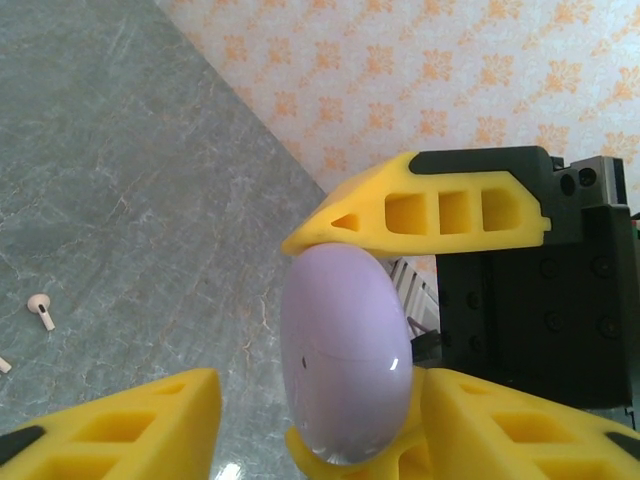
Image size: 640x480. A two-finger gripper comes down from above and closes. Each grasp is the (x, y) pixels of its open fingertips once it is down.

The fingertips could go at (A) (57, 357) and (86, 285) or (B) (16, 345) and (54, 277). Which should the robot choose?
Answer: B

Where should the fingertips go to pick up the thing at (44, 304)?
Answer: [[22, 351], [54, 276]]

